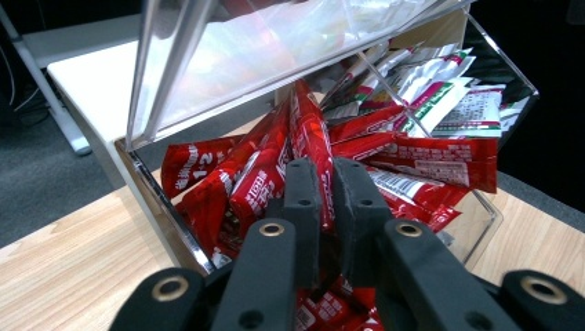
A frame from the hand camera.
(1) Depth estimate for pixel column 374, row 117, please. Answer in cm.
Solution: Its depth is about 14.4 cm.
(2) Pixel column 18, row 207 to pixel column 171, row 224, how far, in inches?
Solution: It's about 56.2 in.
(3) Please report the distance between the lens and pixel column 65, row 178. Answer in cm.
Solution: I'd estimate 121.9 cm.
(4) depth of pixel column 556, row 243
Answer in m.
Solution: Around 0.367 m.
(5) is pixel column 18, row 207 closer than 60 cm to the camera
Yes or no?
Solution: No
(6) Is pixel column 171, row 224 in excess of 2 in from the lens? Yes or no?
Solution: Yes
